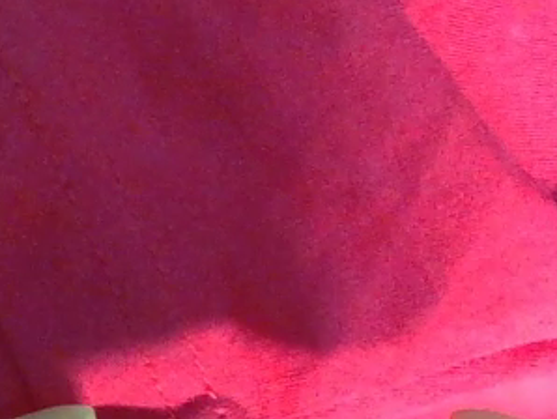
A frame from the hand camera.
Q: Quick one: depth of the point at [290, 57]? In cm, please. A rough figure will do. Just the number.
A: 10
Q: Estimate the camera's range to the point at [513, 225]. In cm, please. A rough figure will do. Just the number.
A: 12
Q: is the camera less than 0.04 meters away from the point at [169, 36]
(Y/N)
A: N.
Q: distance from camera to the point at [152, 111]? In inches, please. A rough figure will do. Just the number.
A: 4
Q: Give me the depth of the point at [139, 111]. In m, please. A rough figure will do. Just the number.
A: 0.09
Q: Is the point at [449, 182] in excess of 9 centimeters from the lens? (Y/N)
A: Y.
